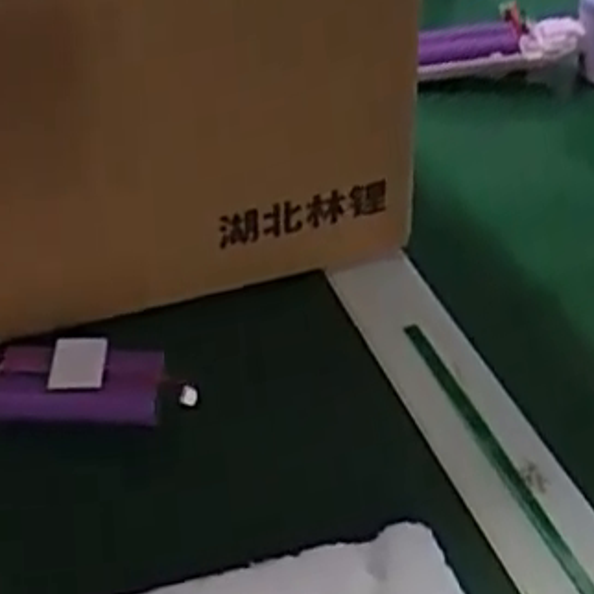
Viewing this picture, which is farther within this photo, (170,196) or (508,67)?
(508,67)

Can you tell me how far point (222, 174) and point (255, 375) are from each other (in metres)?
0.088

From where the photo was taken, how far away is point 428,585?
347mm

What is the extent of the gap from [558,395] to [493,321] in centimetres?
4.2

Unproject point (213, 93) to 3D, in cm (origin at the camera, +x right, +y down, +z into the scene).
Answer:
(-3.1, -7.6, 40.3)

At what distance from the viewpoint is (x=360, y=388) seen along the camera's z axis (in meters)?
0.487

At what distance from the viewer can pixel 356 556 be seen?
36.0 centimetres

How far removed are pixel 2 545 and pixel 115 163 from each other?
0.188 meters

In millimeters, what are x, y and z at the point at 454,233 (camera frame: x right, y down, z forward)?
(73, -29, 501)

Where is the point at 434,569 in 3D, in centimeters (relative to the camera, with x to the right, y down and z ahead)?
(4.4, 8.8, 35.1)

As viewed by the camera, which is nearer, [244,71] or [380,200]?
[244,71]

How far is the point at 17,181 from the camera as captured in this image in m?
0.442

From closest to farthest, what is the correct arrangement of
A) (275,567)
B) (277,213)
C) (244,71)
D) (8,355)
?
(275,567) < (244,71) < (8,355) < (277,213)

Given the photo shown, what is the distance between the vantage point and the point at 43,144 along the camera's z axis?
16.56 inches

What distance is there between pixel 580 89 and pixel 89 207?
393 mm

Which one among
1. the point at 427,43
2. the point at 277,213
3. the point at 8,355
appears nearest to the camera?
the point at 8,355

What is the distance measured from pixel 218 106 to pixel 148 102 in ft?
0.096

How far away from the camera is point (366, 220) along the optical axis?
0.496 meters

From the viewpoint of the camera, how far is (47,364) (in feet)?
1.417

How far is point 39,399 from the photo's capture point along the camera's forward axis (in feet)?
1.372

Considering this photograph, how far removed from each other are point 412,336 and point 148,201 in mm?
129

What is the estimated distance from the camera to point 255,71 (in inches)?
15.87

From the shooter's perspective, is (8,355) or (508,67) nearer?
(8,355)
